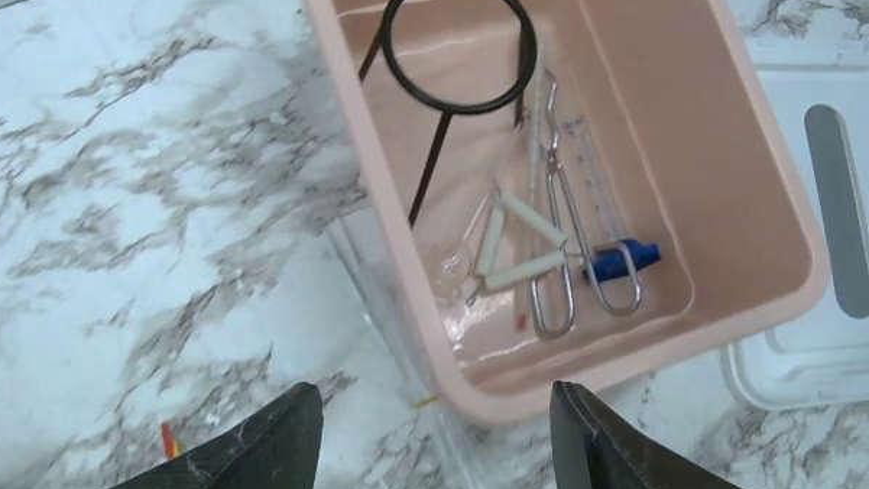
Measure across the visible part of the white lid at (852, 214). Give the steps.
Actual span ≈ 28.9 cm
Endpoints: (852, 44), (852, 400)
Apparent span = 400 - 44 = 356 px
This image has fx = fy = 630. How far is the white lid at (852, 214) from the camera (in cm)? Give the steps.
Distance from the camera = focal length * actual span / apparent span = 630 * 28.9 / 356 = 51.1 cm
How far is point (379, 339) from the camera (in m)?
0.416
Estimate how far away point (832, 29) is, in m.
0.525
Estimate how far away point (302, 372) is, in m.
0.404
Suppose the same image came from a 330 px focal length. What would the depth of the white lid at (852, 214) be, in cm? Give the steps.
Distance from the camera = focal length * actual span / apparent span = 330 * 28.9 / 356 = 26.8 cm
